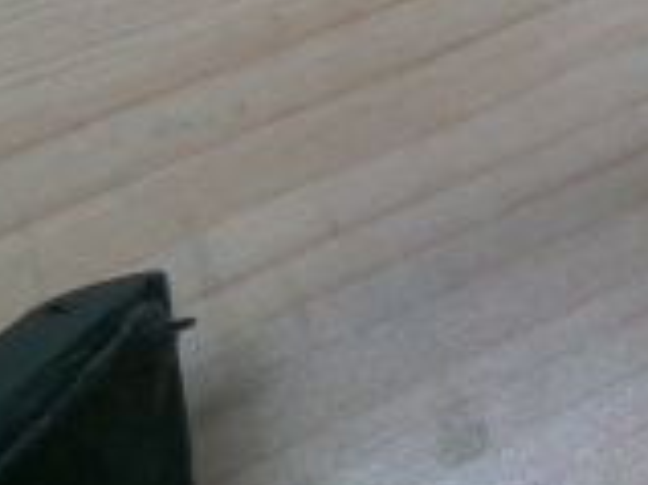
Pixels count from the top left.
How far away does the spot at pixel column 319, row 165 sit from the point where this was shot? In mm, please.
115 mm from the camera.
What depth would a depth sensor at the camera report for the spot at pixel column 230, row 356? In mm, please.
Somewhere near 105 mm.
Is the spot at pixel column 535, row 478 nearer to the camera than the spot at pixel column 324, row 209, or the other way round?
The spot at pixel column 535, row 478 is nearer.
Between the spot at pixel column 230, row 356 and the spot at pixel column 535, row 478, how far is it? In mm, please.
Roughly 37 mm.
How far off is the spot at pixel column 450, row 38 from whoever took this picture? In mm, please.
120 mm.
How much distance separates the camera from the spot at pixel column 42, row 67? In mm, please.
The depth is 131 mm.
